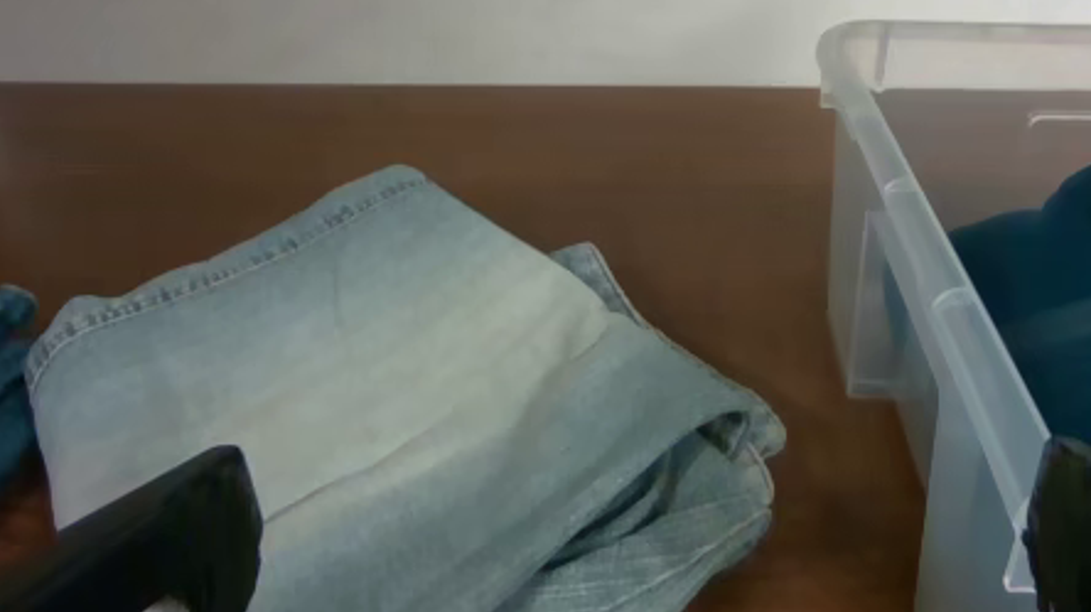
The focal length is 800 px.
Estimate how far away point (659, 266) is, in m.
0.415
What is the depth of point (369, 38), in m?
0.597
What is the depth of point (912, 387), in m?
0.304
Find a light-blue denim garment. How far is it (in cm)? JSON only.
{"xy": [514, 487], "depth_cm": 24.5}
